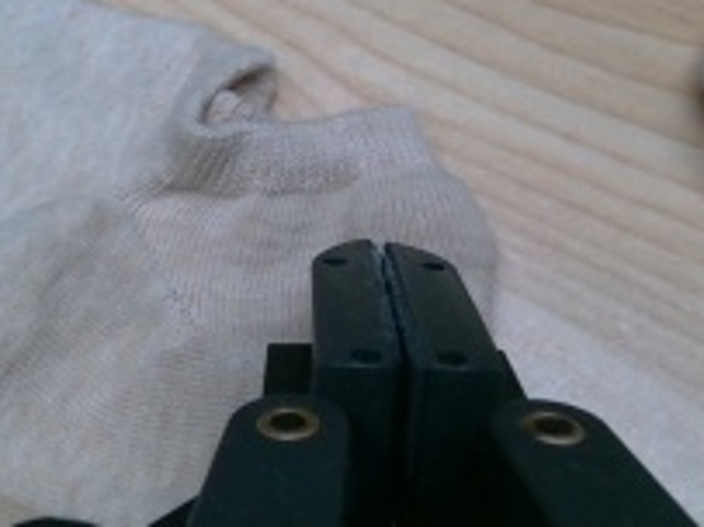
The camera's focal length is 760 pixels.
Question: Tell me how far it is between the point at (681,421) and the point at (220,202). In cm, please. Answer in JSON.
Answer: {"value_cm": 7.5}

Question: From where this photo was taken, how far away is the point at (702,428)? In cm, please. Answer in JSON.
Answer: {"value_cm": 11.2}

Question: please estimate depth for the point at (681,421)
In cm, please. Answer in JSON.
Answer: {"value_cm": 11.3}

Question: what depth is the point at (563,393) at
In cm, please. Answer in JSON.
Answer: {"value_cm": 11.3}

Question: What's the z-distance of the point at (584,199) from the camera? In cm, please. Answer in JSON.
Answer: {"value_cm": 13.0}

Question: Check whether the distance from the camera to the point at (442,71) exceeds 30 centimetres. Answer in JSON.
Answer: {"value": false}

